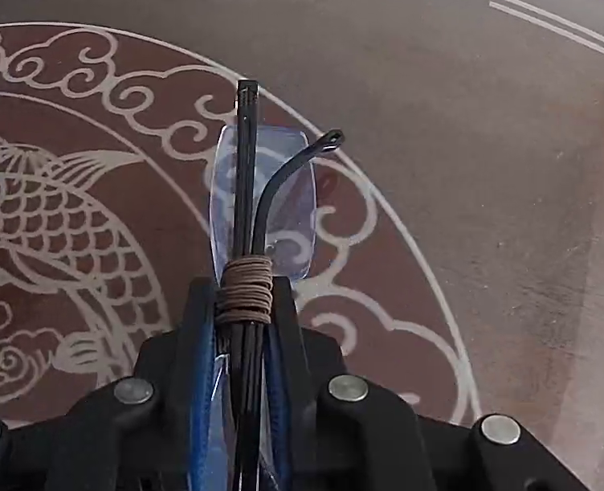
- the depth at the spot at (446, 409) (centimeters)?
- Approx. 12.7 cm
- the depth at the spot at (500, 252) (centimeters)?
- Approx. 15.3 cm
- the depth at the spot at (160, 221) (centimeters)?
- Approx. 15.0 cm
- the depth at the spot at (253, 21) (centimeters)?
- Approx. 20.7 cm
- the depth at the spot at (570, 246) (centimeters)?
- Approx. 15.5 cm
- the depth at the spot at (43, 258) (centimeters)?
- Approx. 14.0 cm
